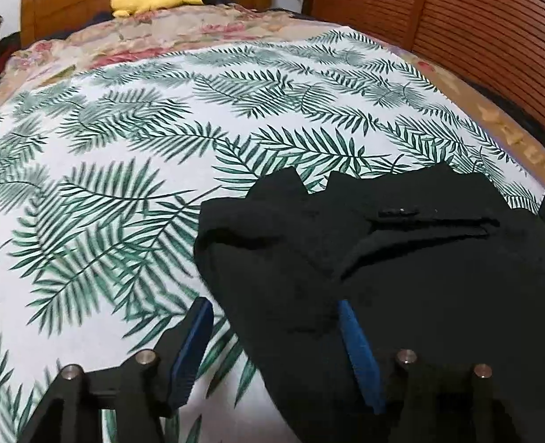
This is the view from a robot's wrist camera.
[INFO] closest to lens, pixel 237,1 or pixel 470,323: pixel 470,323
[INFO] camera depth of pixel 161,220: 19.0 cm
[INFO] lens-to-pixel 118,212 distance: 19.1 cm
